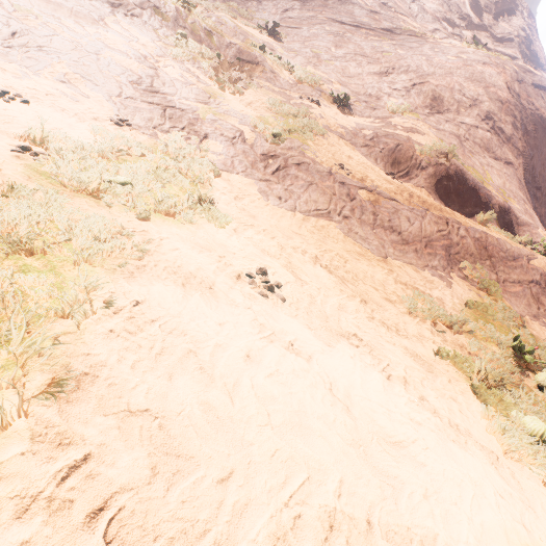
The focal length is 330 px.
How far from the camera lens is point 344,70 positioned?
1398 cm

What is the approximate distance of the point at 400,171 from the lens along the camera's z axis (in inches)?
394

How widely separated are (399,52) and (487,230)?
11.5 metres

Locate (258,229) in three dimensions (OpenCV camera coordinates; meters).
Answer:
(-0.21, -0.71, 5.51)

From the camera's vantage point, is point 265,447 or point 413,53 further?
point 413,53

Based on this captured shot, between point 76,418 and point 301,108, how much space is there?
10177 millimetres

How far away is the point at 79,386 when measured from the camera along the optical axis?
192cm

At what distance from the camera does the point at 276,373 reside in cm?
265

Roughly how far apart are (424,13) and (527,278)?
25556 millimetres

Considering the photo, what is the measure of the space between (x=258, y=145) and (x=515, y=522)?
24.5ft

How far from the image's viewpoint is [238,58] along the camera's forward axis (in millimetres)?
10117

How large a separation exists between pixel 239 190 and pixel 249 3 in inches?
718

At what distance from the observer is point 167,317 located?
2.77 metres

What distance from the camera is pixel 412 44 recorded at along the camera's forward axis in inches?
662

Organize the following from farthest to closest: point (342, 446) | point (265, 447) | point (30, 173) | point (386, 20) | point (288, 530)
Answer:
point (386, 20) > point (30, 173) > point (342, 446) > point (265, 447) > point (288, 530)

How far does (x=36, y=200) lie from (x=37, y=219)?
0.65 metres

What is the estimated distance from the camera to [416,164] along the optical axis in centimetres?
1000

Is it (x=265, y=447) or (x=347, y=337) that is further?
(x=347, y=337)

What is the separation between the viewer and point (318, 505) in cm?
177

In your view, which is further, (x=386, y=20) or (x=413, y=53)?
(x=386, y=20)

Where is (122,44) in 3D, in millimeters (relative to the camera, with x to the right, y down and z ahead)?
(-3750, -5750, 8823)

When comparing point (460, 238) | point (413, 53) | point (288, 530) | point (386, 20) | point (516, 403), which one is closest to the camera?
point (288, 530)

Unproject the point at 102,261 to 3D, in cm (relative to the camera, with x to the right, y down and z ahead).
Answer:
(-147, -9, 303)
